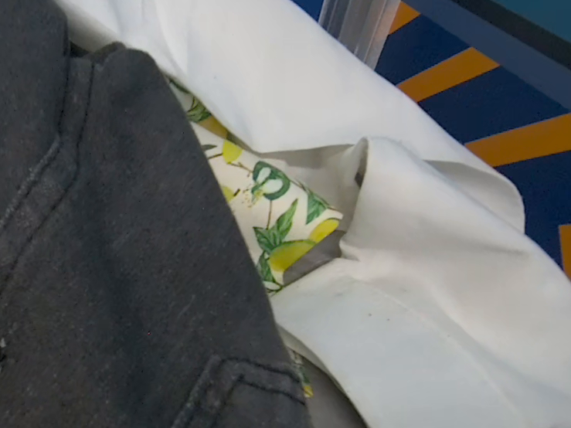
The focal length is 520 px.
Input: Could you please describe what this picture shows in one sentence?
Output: A dark grey garment with visible stitching lies beside a crumpled white fabric item, with a lemon-and-leaf patterned piece showing between them and a dark blue and orange patterned surface in the corner.
Input: If I drew a straight line from the dark grey garment @ <11, 277> to the spot at pixel <287, 225>, how long would it be (centimeters)? Format: JSON
Output: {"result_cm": 16.1}
Input: Are the camera and the dark grey garment @ <11, 277> separated by more than 7 cm? Format: JSON
Output: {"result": true}
Input: Give me the direct distance from the spot at pixel <401, 140> to the spot at pixel <399, 70>. I need it in centimeters. Format: JSON
Output: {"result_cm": 19.0}
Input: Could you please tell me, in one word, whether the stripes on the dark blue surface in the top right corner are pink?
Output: Orange.
